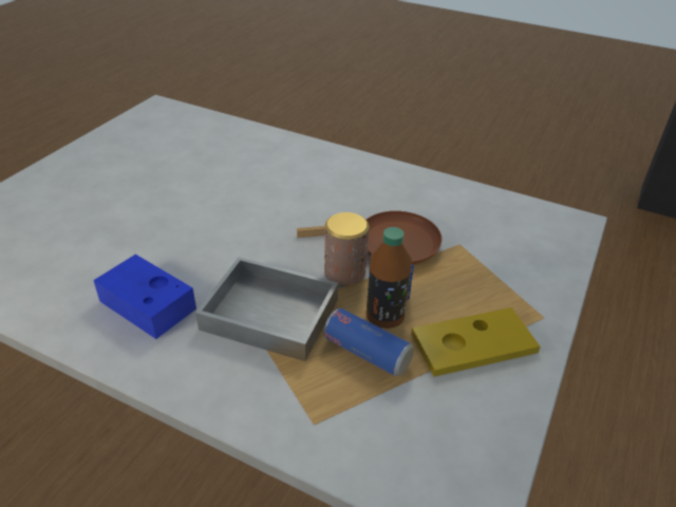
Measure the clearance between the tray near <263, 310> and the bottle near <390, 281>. Approximately 53 mm
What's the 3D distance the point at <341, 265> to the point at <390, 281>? Approximately 132 mm
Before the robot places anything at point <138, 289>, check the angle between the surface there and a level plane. Approximately 0 degrees
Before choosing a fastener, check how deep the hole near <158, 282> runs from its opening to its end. Approximately 8 mm
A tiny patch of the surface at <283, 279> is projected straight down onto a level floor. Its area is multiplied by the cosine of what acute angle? Approximately 89 degrees
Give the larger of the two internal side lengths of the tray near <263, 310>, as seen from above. Approximately 170 mm
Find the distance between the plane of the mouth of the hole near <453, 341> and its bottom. Approximately 9 mm
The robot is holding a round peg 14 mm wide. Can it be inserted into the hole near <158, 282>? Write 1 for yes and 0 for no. 1
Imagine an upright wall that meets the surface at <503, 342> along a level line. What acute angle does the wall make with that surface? Approximately 90 degrees
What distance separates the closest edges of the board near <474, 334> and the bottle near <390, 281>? Approximately 27 mm
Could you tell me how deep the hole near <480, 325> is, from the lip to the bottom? Approximately 13 mm
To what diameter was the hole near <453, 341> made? Approximately 36 mm
